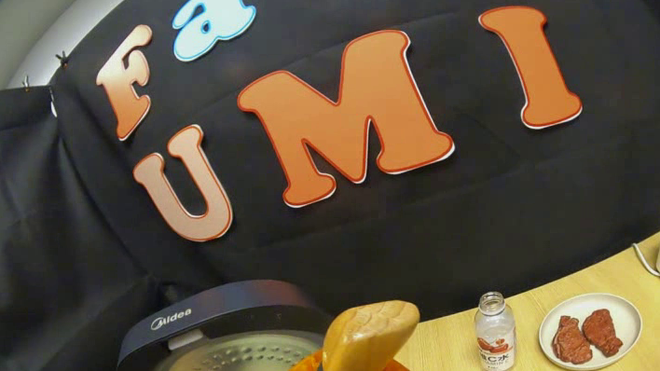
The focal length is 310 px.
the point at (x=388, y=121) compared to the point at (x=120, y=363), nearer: point at (x=120, y=363)
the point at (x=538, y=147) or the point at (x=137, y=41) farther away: point at (x=137, y=41)
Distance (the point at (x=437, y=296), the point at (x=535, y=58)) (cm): 66
